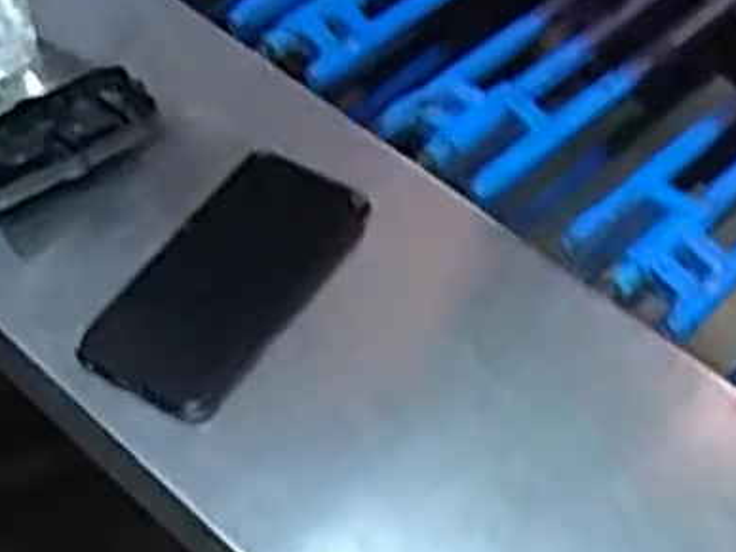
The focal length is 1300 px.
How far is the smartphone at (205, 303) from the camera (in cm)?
66.9
